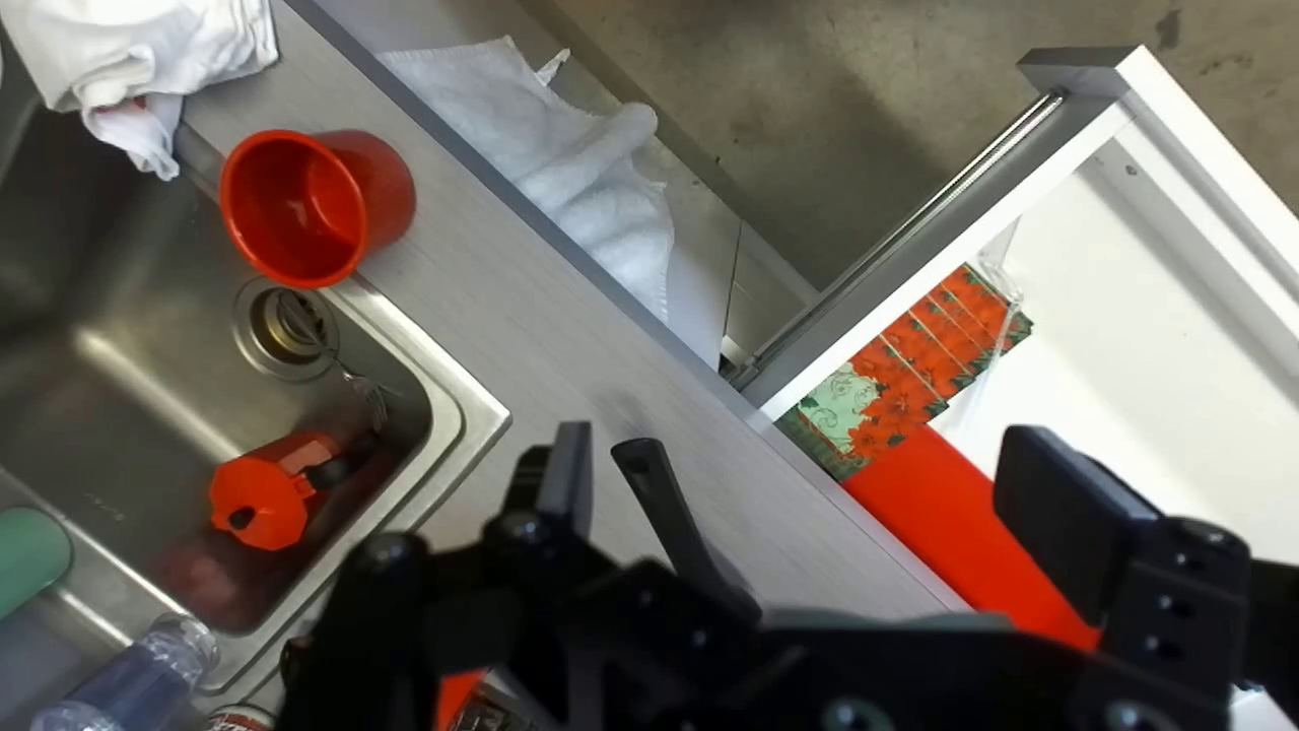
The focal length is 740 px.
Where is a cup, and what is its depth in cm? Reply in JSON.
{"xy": [391, 192], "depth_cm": 45.2}
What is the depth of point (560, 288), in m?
0.50
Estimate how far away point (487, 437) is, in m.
0.55
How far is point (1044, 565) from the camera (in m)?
0.14
